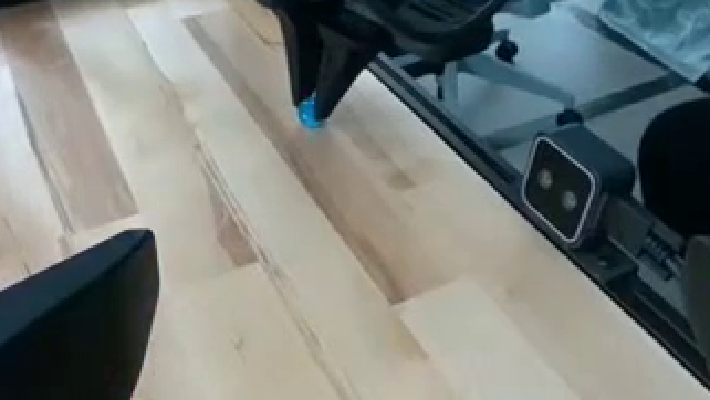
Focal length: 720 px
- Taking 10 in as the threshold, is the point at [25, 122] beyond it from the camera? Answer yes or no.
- yes
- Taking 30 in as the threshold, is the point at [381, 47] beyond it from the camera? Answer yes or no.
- no
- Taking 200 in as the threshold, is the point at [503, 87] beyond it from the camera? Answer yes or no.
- no
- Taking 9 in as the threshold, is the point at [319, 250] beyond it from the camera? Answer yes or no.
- yes
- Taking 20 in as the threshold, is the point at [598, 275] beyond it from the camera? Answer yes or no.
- no
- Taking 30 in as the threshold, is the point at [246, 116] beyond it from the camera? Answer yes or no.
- no
